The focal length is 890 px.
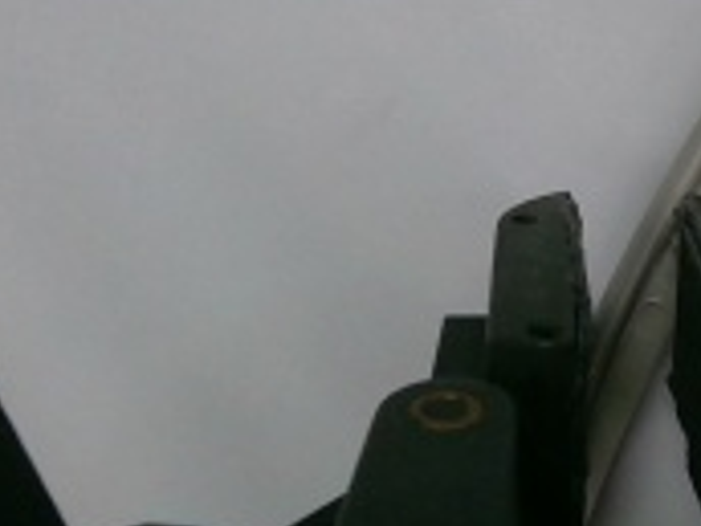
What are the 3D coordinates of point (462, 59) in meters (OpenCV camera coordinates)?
(0.016, -0.029, 0.126)

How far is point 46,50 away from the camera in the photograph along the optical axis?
0.15 meters

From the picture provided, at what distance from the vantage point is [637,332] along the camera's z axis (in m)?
0.10

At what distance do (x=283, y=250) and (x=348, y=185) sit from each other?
1.3 centimetres

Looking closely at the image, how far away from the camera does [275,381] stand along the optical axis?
0.422 feet

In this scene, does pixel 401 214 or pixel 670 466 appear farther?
pixel 401 214

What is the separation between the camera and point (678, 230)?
91 millimetres

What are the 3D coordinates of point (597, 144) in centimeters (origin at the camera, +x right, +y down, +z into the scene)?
(3.3, -1.6, 11.6)

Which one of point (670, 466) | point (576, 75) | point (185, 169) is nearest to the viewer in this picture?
point (670, 466)

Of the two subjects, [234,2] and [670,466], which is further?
[234,2]

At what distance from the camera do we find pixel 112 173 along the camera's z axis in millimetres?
145

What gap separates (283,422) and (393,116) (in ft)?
0.15

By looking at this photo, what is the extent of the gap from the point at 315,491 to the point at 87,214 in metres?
0.06

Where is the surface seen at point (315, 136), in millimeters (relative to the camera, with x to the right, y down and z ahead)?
(-5, -19, 133)

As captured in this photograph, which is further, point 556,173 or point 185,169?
point 185,169

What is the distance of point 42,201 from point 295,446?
5.7 centimetres

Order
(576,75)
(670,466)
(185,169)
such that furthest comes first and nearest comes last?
(185,169) > (576,75) > (670,466)

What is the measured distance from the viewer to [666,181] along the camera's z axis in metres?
0.10

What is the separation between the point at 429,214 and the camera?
0.12 m

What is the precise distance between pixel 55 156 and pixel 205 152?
0.03 m

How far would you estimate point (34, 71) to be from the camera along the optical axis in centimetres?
15.4

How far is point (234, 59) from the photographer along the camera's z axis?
141mm
